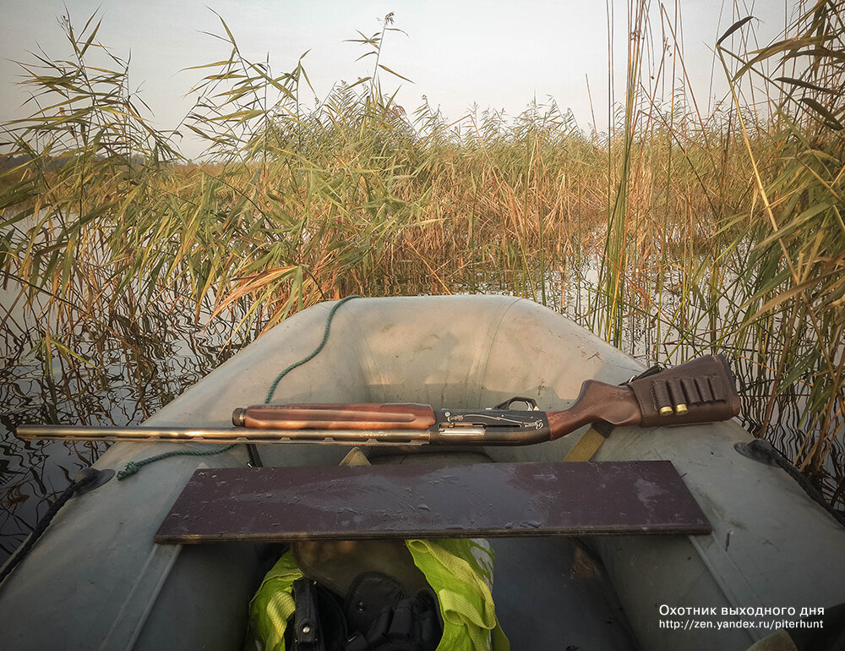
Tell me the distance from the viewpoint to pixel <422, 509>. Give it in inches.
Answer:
40.2 in
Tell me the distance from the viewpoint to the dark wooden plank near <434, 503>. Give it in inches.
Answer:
40.8 in
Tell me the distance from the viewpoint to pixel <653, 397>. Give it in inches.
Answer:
47.1 in
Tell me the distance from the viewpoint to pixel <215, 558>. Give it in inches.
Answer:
40.6 in
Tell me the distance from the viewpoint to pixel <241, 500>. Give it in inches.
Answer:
41.5 in
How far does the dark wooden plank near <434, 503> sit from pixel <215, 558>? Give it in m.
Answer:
0.335 m
